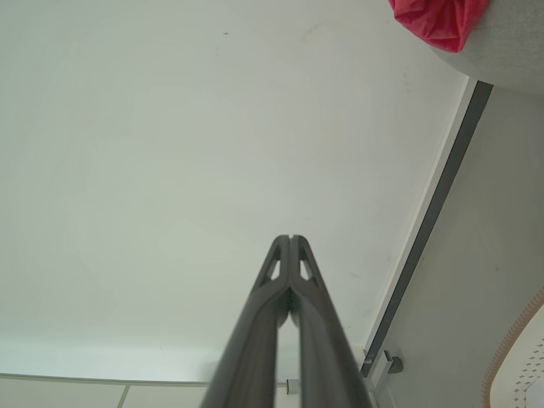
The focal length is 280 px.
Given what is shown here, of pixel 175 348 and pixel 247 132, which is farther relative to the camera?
pixel 175 348

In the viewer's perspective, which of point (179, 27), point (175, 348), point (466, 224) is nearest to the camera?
point (179, 27)

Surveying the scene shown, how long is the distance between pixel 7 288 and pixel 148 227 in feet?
1.728

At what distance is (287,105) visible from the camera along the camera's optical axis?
63.3 cm

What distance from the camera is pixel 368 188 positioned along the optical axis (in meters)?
0.725

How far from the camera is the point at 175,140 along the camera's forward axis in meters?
0.671

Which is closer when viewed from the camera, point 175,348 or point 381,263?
point 381,263

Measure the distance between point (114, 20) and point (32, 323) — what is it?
0.991 meters

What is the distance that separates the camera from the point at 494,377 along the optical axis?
373mm

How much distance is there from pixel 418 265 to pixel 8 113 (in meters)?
1.122

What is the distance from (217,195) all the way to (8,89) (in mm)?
478

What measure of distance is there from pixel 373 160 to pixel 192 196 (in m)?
0.467

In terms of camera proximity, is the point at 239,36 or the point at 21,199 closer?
the point at 239,36

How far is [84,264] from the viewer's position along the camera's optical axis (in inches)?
32.80

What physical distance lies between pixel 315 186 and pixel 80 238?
25.99 inches

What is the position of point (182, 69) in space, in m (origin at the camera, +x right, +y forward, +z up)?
(-0.183, 0.602, 0.274)

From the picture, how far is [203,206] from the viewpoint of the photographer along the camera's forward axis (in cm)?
75.2

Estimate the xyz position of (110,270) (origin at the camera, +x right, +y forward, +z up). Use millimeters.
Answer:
(-482, 848, -199)

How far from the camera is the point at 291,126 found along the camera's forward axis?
2.141 feet

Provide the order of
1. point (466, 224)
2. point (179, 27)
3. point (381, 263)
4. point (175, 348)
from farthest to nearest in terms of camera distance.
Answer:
point (175, 348) > point (381, 263) > point (466, 224) > point (179, 27)

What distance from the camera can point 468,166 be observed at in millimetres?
660

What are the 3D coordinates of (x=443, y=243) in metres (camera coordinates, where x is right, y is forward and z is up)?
(0.476, 0.727, -0.109)

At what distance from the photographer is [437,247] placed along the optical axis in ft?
2.460
